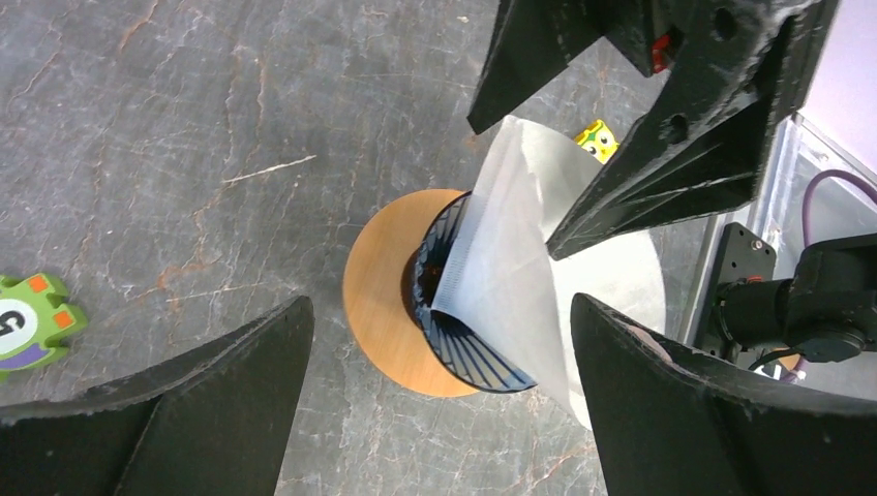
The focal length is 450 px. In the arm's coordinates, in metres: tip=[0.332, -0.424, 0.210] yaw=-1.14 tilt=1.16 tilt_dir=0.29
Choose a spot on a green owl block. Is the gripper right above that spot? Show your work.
Green owl block: at (37, 319)
Spot straight below the gripper: (384, 329)
Gap right in the image ≈ -0.186 m
Gap up in the image ≈ 0.008 m
Image right, in the arm's axes = (cos(yaw), sin(yaw)) = (cos(-1.14), sin(-1.14)) = (0.418, -0.909)
Image up, in the arm's axes = (-sin(yaw), cos(yaw)) = (0.909, 0.418)
Move = gap right × image right + gap up × image up = -0.186 × (0.418, -0.909) + 0.008 × (0.909, 0.418) = (-0.070, 0.172) m
Goal = tip + move = (0.332, -0.424) + (-0.070, 0.172) = (0.262, -0.252) m
Length of the move = √((-0.070)² + 0.172²) = 0.186 m
Lined up (within 0.02 m)? 0.186 ≥ 0.02, so no
